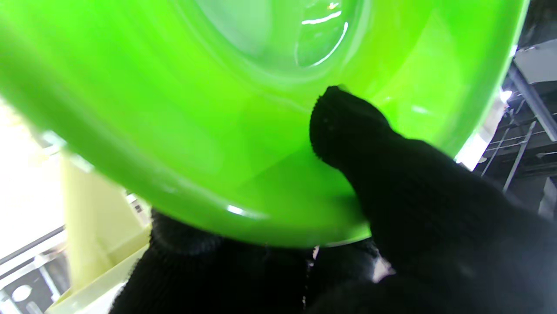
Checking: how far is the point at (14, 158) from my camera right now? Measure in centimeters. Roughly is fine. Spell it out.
thirty-one centimetres
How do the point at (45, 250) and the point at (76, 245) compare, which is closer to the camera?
the point at (76, 245)
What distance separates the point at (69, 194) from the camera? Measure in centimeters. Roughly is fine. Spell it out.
seventeen centimetres
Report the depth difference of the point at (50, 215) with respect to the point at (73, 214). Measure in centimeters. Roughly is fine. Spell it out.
twenty-four centimetres
